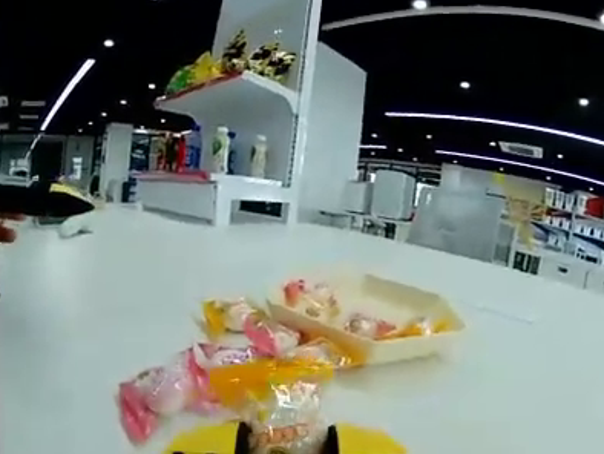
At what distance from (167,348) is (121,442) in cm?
11.5

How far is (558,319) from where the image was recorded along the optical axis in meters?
0.426

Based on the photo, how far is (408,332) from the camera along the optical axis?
25.9 cm

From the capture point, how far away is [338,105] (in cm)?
336.2

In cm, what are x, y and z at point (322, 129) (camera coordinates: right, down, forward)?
(21.6, -100.0, 321.3)

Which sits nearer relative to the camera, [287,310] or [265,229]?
[287,310]

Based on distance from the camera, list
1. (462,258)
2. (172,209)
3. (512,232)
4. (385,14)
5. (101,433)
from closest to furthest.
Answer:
1. (101,433)
2. (462,258)
3. (172,209)
4. (512,232)
5. (385,14)

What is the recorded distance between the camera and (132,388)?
153mm

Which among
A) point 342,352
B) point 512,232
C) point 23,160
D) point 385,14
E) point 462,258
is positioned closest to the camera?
point 342,352

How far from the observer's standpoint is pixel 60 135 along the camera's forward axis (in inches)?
206.09

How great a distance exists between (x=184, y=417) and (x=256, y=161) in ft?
3.783

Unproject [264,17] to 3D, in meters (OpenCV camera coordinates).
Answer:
(-0.165, -1.035, 1.342)

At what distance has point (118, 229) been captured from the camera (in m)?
0.785

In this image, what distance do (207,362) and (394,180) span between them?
101.71 inches

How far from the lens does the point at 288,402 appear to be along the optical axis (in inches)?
3.82

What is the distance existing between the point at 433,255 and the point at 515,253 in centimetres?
162.7

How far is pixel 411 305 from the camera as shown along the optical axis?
384 mm

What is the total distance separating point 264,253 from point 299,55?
3.125 feet

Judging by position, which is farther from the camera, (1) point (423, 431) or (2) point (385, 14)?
(2) point (385, 14)

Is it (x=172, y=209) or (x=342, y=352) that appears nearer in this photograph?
(x=342, y=352)

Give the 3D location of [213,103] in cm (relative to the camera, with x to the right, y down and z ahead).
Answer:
(-37.0, -54.3, 129.6)

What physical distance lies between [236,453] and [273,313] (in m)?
0.219

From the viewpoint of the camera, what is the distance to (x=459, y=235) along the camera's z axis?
4.717 ft
